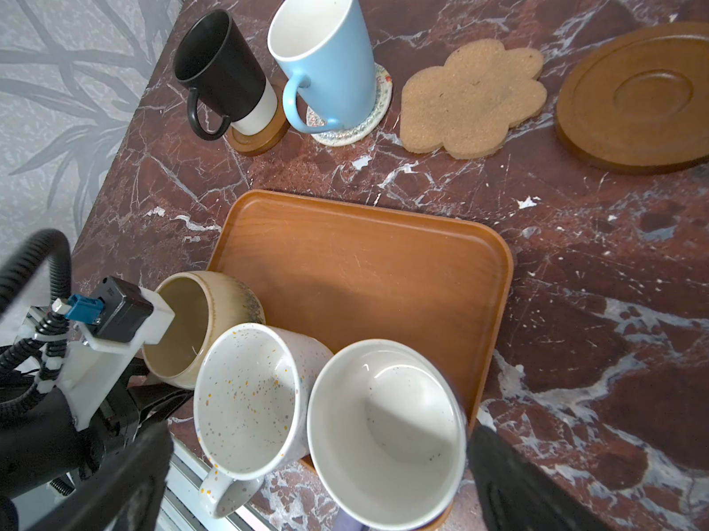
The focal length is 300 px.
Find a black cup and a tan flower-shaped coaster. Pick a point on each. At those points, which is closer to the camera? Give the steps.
Black cup: pixel (218, 69), depth ≈ 31.8 cm
Tan flower-shaped coaster: pixel (469, 98), depth ≈ 27.9 cm
Comparison: 27.9 < 31.8
Closer: tan flower-shaped coaster
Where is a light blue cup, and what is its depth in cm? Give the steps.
Location: (304, 34)
Opposite edges: (283, 70), (372, 54)
Span in pixels = √((372 - 283)² + (70 - 54)²) = 90 px
Real span ≈ 8.4 cm
Distance = focal length × real span / span in pixels = 300 × 8.4 / 90 = 28.0 cm
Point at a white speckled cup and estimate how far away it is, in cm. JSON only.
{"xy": [262, 366], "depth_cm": 27.6}
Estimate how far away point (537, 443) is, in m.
0.198
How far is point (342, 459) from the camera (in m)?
0.182
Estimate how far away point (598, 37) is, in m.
0.248
